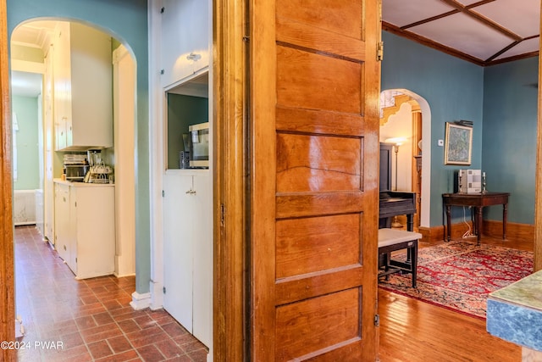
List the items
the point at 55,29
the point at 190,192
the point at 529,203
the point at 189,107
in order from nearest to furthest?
the point at 190,192, the point at 189,107, the point at 55,29, the point at 529,203

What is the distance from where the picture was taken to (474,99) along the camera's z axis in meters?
6.05

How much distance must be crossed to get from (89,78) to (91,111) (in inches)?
14.6

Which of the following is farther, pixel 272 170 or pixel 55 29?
pixel 55 29

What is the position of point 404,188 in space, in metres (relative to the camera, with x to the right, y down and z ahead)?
(2.84, 0.16, 7.36)

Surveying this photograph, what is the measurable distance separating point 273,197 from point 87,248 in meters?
3.12

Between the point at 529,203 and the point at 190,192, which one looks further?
the point at 529,203

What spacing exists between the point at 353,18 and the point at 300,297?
145 cm

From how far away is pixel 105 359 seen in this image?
7.05ft

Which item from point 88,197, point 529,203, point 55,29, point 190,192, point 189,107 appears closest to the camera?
point 190,192

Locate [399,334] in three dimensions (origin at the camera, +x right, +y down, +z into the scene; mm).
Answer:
(913, 1090, 2457)

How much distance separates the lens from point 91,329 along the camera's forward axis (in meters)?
2.57

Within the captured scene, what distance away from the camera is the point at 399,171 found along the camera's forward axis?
7.46m

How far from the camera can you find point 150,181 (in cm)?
293

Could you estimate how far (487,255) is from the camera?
4.66 m

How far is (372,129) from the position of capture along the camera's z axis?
1.87m

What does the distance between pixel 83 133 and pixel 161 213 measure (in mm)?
1803

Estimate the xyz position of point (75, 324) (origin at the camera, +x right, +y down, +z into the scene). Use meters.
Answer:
(-1.50, 1.10, 2.65)

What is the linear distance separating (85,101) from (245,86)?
10.4ft

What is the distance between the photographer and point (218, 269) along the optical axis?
5.28 feet

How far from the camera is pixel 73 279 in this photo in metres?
3.72

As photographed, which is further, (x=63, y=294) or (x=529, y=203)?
(x=529, y=203)

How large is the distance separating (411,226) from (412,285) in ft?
3.66
